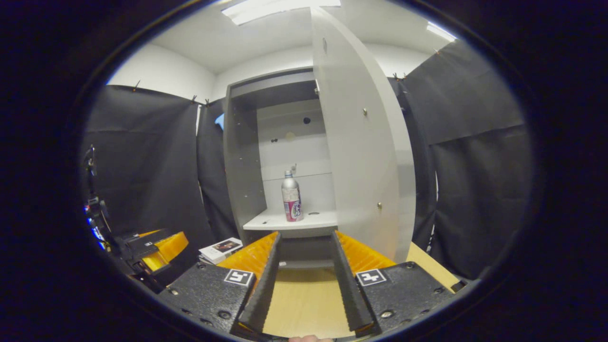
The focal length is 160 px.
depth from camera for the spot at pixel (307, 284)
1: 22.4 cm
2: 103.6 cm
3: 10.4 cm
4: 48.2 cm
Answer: 4
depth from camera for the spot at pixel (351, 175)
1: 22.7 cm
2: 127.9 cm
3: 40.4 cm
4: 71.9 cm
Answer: 1
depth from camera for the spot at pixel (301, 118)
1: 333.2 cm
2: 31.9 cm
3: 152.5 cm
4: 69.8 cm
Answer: 4
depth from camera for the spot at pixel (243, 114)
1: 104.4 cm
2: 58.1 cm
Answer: 2
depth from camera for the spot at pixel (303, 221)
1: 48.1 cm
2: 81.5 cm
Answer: 1
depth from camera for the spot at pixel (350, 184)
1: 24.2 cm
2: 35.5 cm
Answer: 1
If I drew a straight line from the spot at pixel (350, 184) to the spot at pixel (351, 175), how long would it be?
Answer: 2.3 cm
